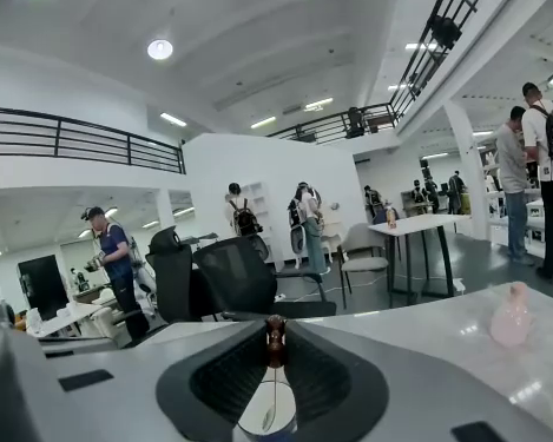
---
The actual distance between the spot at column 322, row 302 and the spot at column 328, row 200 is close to 248 centimeters.
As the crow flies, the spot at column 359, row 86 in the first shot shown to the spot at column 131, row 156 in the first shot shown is 721 centimeters.
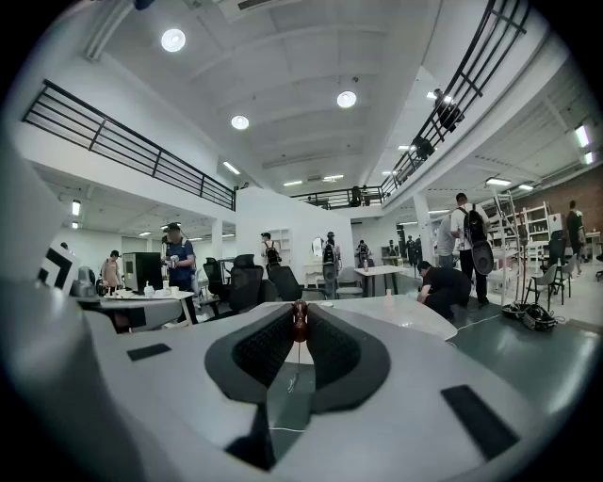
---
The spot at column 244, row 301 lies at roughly 142 centimeters from the camera.
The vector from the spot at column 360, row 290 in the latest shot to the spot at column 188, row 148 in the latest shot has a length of 585 centimeters.
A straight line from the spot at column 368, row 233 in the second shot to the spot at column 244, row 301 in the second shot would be 536 centimeters long.
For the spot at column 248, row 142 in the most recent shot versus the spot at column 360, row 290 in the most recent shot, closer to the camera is the spot at column 360, row 290 in the most recent shot.
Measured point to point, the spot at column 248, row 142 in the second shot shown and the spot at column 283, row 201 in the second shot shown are 368 centimeters apart.
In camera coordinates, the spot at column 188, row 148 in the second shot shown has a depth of 330 centimeters.
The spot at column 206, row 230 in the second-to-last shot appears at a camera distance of 412 centimeters.
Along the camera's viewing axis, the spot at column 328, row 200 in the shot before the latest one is 321 centimeters out.
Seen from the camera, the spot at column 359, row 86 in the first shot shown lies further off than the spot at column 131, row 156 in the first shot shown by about 218 centimeters.
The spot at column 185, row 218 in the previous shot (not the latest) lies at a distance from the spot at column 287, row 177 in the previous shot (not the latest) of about 486 centimeters.
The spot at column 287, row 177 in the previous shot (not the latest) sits 342 centimeters from the camera.
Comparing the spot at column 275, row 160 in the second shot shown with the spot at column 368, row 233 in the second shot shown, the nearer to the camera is the spot at column 368, row 233 in the second shot shown.
